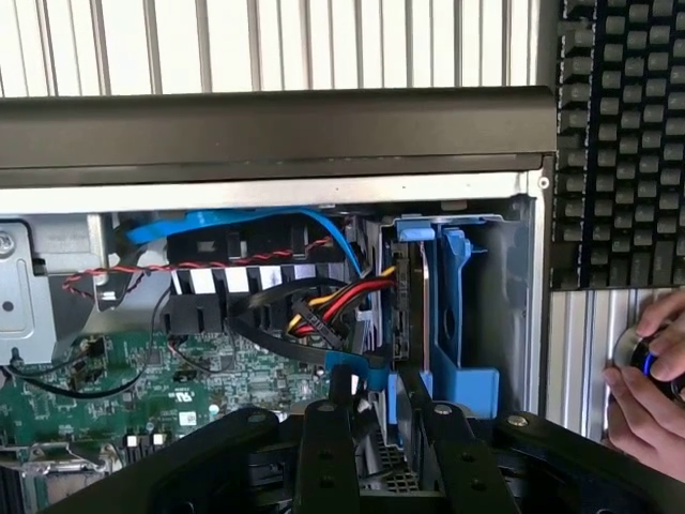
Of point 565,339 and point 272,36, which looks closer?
point 272,36

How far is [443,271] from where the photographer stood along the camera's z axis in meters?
0.25

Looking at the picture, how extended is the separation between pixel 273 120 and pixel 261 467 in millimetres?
131

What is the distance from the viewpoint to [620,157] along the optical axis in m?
0.33

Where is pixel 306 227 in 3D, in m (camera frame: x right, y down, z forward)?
(-0.021, -0.020, 0.244)

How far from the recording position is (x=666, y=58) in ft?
1.03

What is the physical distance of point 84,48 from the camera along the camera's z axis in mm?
326

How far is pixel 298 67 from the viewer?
337 mm

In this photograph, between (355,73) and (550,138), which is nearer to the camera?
(550,138)

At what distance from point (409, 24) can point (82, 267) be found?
11.74 inches

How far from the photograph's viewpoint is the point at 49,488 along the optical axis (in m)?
0.35

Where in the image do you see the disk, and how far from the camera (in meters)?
(412, 289), 0.205 meters

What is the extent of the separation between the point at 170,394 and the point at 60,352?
0.11 m

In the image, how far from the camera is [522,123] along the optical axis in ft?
0.59

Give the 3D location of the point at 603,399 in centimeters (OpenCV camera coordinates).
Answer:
(24.5, 13.0, 39.1)

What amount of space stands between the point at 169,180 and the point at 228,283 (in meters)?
0.09

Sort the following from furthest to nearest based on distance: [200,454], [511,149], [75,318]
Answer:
[75,318] > [511,149] > [200,454]

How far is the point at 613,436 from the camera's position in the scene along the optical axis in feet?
1.24
